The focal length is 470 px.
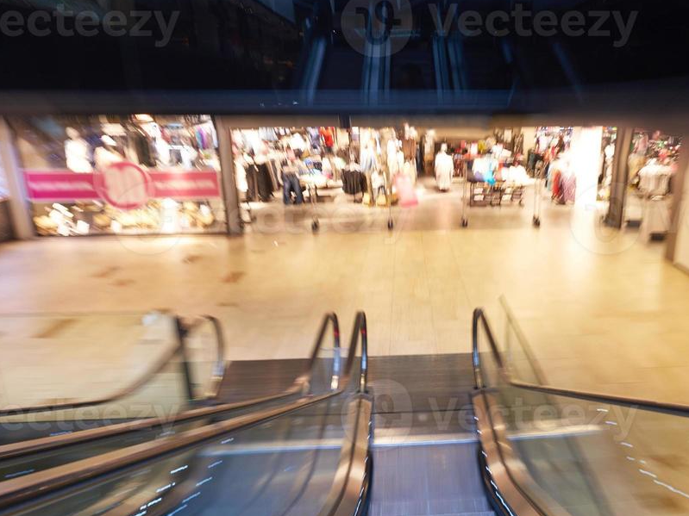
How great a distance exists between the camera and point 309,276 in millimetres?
7219

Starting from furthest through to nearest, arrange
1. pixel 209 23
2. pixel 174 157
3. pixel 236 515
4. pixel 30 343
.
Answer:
pixel 174 157 > pixel 30 343 > pixel 209 23 > pixel 236 515

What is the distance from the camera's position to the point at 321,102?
518 cm

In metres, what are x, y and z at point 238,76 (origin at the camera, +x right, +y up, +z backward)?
(-1.00, 1.87, -5.02)

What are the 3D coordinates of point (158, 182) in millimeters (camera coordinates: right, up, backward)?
(-3180, 1400, -9228)

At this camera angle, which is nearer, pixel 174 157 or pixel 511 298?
pixel 511 298

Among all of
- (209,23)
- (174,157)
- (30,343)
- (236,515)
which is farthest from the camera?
(174,157)

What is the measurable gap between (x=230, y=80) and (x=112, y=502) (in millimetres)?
3898

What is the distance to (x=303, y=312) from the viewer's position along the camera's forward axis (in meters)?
6.18

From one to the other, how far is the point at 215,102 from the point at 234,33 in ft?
2.36

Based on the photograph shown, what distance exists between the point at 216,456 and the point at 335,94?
367cm

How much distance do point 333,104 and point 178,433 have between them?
393 centimetres

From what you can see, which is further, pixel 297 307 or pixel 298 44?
pixel 297 307

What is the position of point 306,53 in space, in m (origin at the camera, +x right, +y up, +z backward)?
(-0.35, 2.28, -5.29)

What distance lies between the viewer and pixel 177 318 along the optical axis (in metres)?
4.03

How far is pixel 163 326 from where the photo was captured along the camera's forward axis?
524 centimetres

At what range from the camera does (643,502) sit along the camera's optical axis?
2.41m

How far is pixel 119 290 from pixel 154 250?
1.74 m

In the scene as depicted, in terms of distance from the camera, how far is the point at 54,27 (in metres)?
4.73

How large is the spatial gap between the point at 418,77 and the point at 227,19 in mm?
1991

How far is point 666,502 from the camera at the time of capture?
7.67 ft

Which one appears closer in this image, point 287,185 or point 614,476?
point 614,476

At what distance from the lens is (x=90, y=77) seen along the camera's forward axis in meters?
4.81
